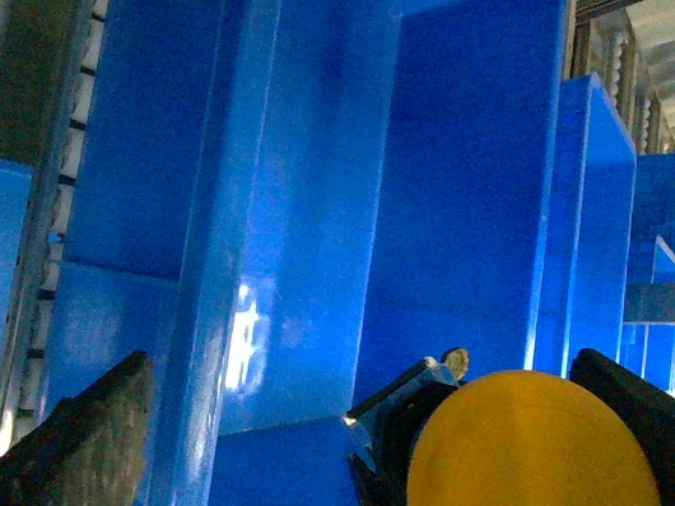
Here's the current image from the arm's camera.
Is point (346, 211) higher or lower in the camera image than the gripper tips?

Higher

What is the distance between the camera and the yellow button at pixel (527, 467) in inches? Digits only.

3.0

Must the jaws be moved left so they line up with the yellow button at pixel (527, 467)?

No

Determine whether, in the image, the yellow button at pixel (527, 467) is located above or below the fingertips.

Below

